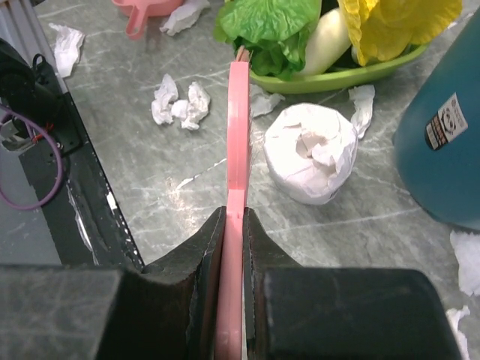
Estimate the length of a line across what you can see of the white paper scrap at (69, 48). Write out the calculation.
Real size ≈ 5.1 cm
Edge pixels: (53, 51), (81, 46)
Size in pixels = √((81 − 53)² + (51 − 46)²) = 28 px
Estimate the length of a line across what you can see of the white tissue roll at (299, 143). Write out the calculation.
Real size ≈ 10.7 cm
Edge pixels: (272, 123), (346, 178)
Size in pixels = √((346 − 272)² + (178 − 123)²) = 92 px
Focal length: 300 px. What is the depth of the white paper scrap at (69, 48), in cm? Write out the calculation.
Distance from the camera = focal length × real size / size in pixels = 300 × 5.1 / 28 = 54.6 cm
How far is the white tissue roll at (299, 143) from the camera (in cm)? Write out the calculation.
Distance from the camera = focal length × real size / size in pixels = 300 × 10.7 / 92 = 34.9 cm
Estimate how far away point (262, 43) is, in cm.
35.6
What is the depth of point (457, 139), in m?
0.244
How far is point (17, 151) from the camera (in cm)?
52.3
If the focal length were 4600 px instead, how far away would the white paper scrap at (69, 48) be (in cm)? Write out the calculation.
Distance from the camera = focal length × real size / size in pixels = 4600 × 5.1 / 28 = 837.9 cm
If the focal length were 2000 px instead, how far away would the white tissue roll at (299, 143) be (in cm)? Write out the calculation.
Distance from the camera = focal length × real size / size in pixels = 2000 × 10.7 / 92 = 232.6 cm
